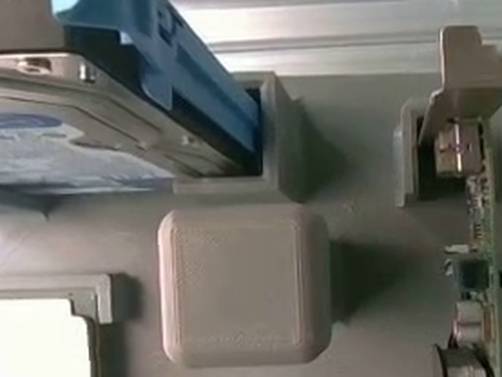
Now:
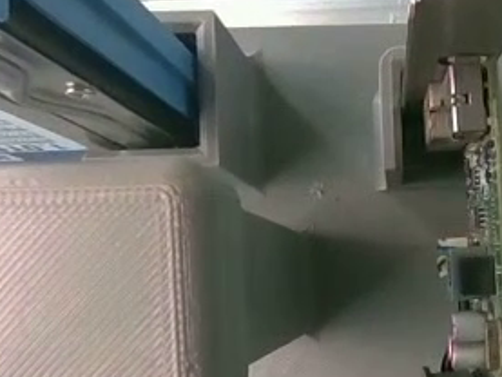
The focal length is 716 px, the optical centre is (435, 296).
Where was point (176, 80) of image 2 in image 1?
[247, 126]
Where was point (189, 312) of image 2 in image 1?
[305, 295]
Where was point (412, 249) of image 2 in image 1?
[423, 252]
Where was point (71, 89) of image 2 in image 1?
[186, 141]
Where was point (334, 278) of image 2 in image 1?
[361, 276]
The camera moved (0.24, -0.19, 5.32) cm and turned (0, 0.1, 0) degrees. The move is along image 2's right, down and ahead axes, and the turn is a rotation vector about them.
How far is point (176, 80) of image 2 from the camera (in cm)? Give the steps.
Match in image 1: (247, 126)
Lens distortion: small
Corrected for the turn = (247, 126) rotated by (0, -0.1, 0) degrees = (246, 126)
Disparity in x = 246 - 176 = 70 px
Pixels from centre = 246 - 435 = -189 px
Depth = (focal length * move right - pixels from centre * move ahead) / disparity = (716 * 0.24 - (-189) * 5.32) / 70 = (171.84 - (-1005.48)) / 70 = 1177.32 / 70 = 16.8 cm
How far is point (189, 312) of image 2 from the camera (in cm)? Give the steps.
Match in image 1: (305, 295)
Lens distortion: small
Corrected for the turn = (305, 295) rotated by (0, -0.1, 0) degrees = (304, 295)
Disparity in x = 304 - 189 = 115 px
Pixels from centre = 304 - 435 = -131 px
Depth = (focal length * move right - pixels from centre * move ahead) / disparity = (716 * 0.24 - (-131) * 5.32) / 115 = (171.84 - (-696.92)) / 115 = 868.76 / 115 = 7.6 cm
